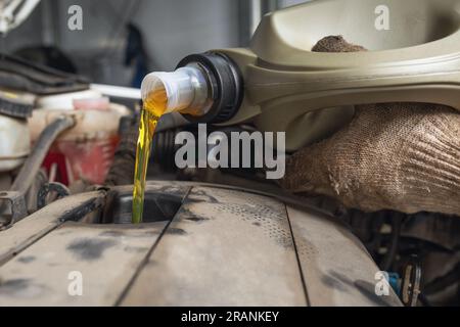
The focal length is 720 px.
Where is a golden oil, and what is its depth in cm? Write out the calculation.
Location: (145, 145)
Endpoints: (133, 223), (156, 89)
Span in the image = √((156 − 133)² + (223 − 89)²) = 136 px
Physical span ≈ 10.5 cm
Depth = focal length × physical span ÷ span in the image = 720 × 10.5 ÷ 136 = 55.6 cm
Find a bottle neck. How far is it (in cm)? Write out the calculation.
Location: (200, 88)
Endpoints: (142, 85), (242, 90)
Span in the image = √((242 − 142)² + (90 − 85)²) = 100 px
Physical span ≈ 8.0 cm
Depth = focal length × physical span ÷ span in the image = 720 × 8.0 ÷ 100 = 57.6 cm
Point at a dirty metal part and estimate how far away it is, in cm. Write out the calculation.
Location: (411, 282)
Endpoints: (408, 306), (414, 255)
Span in the image = √((414 − 408)² + (306 − 255)²) = 51 px
Physical span ≈ 4.0 cm
Depth = focal length × physical span ÷ span in the image = 720 × 4.0 ÷ 51 = 56.5 cm
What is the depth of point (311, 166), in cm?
58.4
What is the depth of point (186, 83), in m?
0.553
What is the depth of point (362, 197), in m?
0.562
